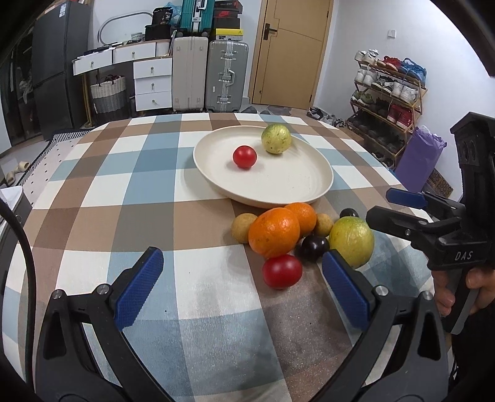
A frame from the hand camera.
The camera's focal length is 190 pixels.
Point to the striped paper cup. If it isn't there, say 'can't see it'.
can't see it
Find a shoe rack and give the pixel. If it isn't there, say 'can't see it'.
(389, 92)
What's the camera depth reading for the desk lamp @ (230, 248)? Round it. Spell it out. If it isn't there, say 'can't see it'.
can't see it
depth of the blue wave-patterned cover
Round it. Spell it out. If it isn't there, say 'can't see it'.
can't see it
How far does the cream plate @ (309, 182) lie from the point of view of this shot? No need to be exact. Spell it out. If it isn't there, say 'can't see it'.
Two hundred ninety-nine millimetres.
